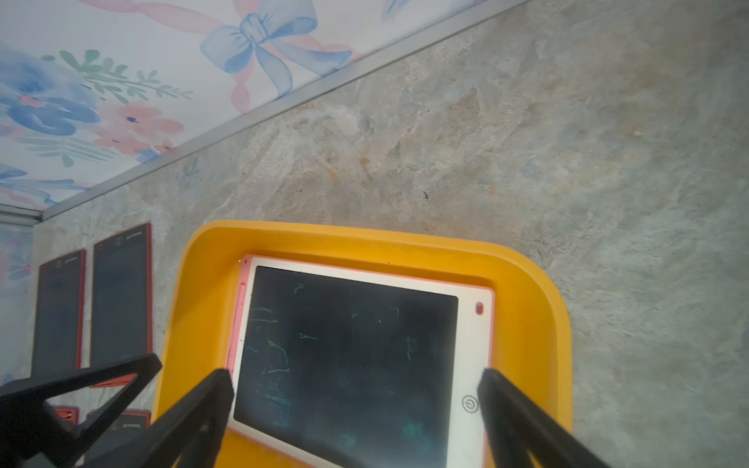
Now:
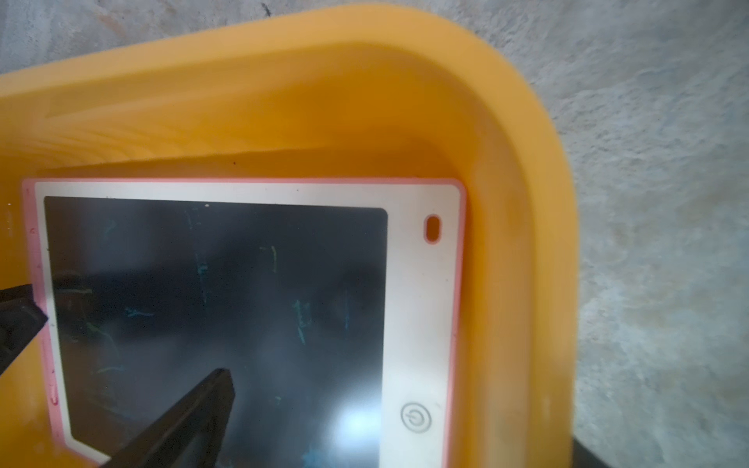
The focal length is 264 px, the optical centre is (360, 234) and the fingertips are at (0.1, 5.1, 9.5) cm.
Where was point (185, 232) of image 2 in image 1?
[347, 295]
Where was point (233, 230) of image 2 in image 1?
[375, 297]
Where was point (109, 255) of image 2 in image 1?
[294, 302]
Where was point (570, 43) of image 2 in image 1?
[594, 264]
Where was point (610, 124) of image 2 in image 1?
[614, 311]
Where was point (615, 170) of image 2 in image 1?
[616, 337]
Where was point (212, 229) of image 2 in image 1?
[363, 295]
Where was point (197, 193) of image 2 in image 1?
[358, 277]
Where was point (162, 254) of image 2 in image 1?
[330, 305]
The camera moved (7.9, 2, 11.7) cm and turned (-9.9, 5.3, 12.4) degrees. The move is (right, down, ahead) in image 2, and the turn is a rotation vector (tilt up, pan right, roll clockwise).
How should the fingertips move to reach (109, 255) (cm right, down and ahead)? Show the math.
In image 1: (294, 302)
Lens distortion: small
With the camera's turn undone = (294, 302) rotated by (9.9, -5.3, -12.4) degrees = (282, 271)
Disparity in x = 282 − 109 = 173 px
Pixels from centre = 282 − 360 = -78 px
Depth = (focal length × move right − pixels from centre × move ahead) / disparity = (264 × 7.9 − (-78) × 11.7) / 173 = (2085.6 − (-912.6)) / 173 = 2998.2 / 173 = 17.3 cm
Right of the camera = (x − centre x) × depth / focal length = (109 − 360) × 17.3 / 264 = -16.4 cm
Down from the camera = (y − centre y) × depth / focal length = (255 − 234) × 17.3 / 264 = 1.4 cm
From the fingertips = (right, down, depth) − fingertips = (-16.4, 1.4, 17.3) − (0.1, 5.1, 9.5) = (-16.5, -3.7, 7.8) cm
Between the fingers? no
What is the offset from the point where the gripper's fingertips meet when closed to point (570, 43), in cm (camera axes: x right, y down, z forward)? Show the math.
In image 1: (594, 264)
Lens distortion: small, but non-square pixels can throw off triangulation
Depth ≈ 11.1 cm
Right of the camera ≈ 8.9 cm
Down from the camera ≈ -7.5 cm
From the fingertips = (right, down, depth) − fingertips = (8.9, -7.5, 11.1) − (0.1, 5.1, 9.5) = (8.8, -12.6, 1.6) cm
Between the fingers? no
